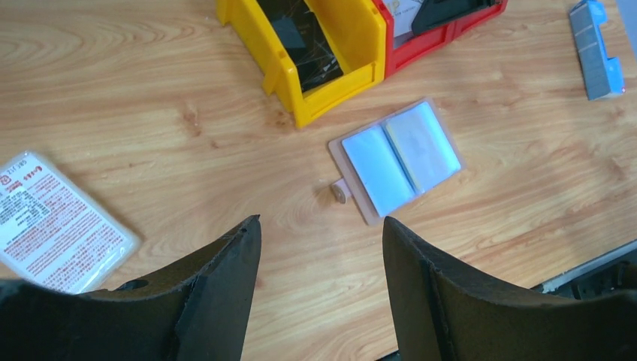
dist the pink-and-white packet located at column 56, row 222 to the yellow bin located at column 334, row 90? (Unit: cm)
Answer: 26.4 cm
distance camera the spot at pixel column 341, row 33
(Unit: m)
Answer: 0.365 m
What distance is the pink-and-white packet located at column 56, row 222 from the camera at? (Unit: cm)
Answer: 24.8 cm
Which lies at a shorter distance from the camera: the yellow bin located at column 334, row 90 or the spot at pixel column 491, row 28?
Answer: The yellow bin located at column 334, row 90
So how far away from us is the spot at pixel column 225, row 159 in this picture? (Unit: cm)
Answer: 32.5 cm
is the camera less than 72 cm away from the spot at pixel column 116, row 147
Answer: Yes
